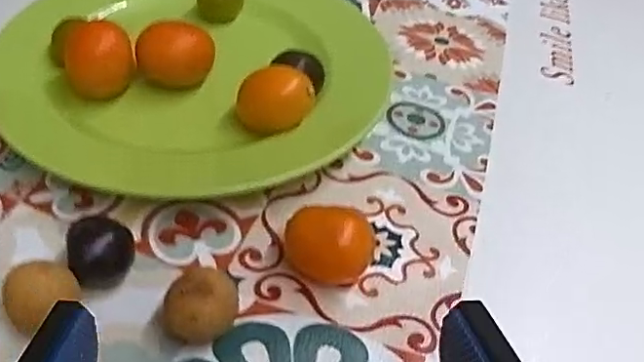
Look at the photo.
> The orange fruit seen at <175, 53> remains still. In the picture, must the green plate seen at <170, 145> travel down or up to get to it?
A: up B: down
A
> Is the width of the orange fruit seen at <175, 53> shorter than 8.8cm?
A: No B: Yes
B
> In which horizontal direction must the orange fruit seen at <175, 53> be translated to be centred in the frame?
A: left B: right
B
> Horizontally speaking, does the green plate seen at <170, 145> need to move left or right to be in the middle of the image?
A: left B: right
B
